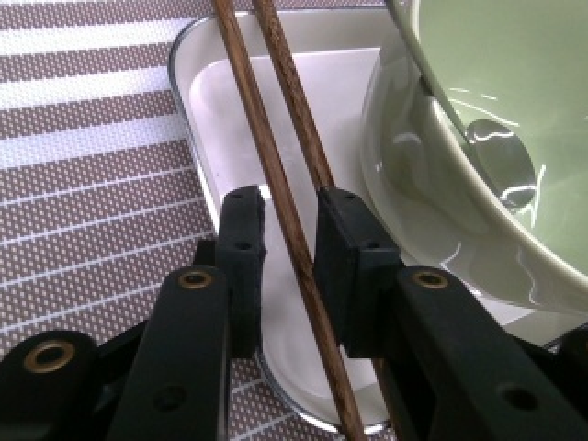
**Question:** Please report the distance between the lens and the spot at pixel 4,234.
**Answer:** 11.3 cm.

**Question:** Could you check which is nearer to the camera, the spot at pixel 28,236 or the spot at pixel 221,197?
**Answer:** The spot at pixel 28,236.

**Question:** What depth does the camera see the spot at pixel 379,28 at?
**Answer:** 18.5 cm.

**Question:** Depth reading at the spot at pixel 26,232?
**Answer:** 11.5 cm.

**Question:** Please report the distance between the lens and the spot at pixel 418,272.
**Answer:** 7.7 cm.

